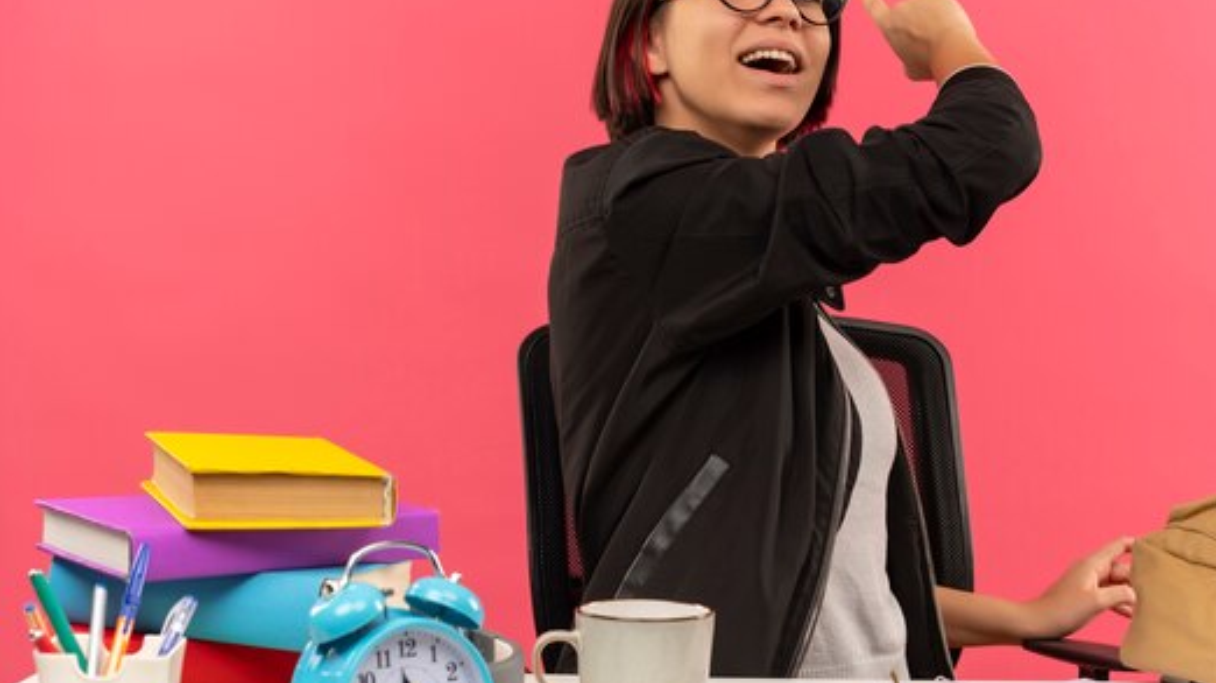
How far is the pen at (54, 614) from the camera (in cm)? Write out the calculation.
Opposite edges: (33, 570), (83, 670)
Real size across the view ~ 6.3 cm
Size in pixels = sqrt((83 - 33)**2 + (670 - 570)**2) = 112 px
Focal length ~ 1630 px
Depth = focal length * real size / size in pixels = 1630 * 6.3 / 112 = 91.7 cm
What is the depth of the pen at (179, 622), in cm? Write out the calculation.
Opposite edges: (187, 595), (164, 656)
Real size across the view ~ 3.7 cm
Size in pixels = sqrt((187 - 164)**2 + (656 - 595)**2) = 65 px
Depth = focal length * real size / size in pixels = 1630 * 3.7 / 65 = 92.8 cm
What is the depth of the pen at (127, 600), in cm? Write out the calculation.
Opposite edges: (145, 543), (112, 673)
Real size across the view ~ 7.7 cm
Size in pixels = sqrt((145 - 112)**2 + (673 - 543)**2) = 134 px
Depth = focal length * real size / size in pixels = 1630 * 7.7 / 134 = 93.7 cm
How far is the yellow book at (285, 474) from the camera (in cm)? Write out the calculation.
Opposite edges: (144, 482), (397, 490)
Real size across the view ~ 16.7 cm
Size in pixels = sqrt((397 - 144)**2 + (490 - 482)**2) = 253 px
Depth = focal length * real size / size in pixels = 1630 * 16.7 / 253 = 107.6 cm
